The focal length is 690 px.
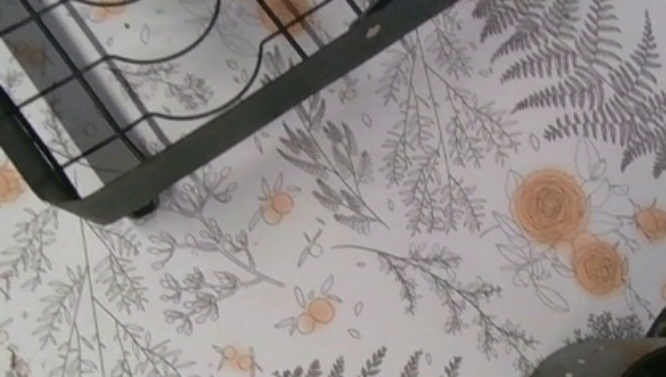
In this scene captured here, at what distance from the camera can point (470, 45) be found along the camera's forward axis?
0.37 metres

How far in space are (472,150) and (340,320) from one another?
0.11m

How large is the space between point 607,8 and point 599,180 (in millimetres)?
101

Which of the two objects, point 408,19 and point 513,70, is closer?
point 408,19

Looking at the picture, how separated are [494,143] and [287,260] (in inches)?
4.86

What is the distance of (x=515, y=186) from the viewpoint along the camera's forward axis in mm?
352

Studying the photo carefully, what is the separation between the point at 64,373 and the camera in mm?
340

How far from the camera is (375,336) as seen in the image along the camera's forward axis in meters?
0.34

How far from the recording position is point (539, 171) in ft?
1.16

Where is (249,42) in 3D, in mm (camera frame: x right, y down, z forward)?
(-42, -76, 373)

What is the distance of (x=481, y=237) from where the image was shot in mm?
346

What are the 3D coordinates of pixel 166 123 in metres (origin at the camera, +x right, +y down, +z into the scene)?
(-0.082, -0.033, 0.365)

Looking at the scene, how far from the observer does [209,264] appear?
34.8 cm

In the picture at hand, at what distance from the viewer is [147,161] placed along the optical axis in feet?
0.97

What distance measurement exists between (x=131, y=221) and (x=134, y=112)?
0.06 meters

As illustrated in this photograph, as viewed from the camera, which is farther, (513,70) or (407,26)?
(513,70)

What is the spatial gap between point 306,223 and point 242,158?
1.84 inches

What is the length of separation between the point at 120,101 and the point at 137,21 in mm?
44

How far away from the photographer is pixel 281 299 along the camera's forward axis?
0.34m

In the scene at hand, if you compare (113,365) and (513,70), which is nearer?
(113,365)

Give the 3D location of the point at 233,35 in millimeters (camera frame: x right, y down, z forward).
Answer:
(-50, -80, 374)
